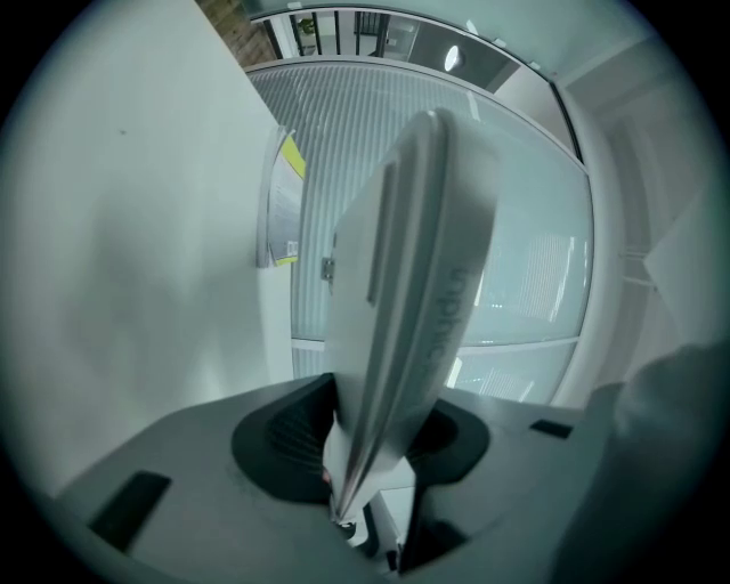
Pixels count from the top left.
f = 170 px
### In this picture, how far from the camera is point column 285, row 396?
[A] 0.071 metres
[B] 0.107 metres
A

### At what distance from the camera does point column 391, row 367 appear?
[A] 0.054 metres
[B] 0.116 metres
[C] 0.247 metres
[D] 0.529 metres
A

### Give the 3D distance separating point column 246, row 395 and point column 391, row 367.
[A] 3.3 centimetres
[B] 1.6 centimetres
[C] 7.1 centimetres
C

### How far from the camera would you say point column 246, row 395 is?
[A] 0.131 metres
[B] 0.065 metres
B

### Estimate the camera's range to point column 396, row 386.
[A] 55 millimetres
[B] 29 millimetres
A

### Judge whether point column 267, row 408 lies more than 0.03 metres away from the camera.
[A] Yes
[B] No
A

